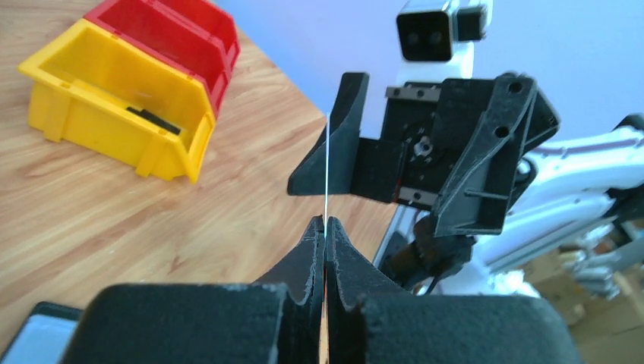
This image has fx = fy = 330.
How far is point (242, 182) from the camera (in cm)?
47.5
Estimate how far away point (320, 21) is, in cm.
73.2
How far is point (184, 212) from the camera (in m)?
0.386
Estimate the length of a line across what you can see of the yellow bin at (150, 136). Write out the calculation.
True span ≈ 13.0 cm
Edges: (97, 150), (137, 48)
Span in pixels = √((137 − 97)² + (150 − 48)²) = 110 px
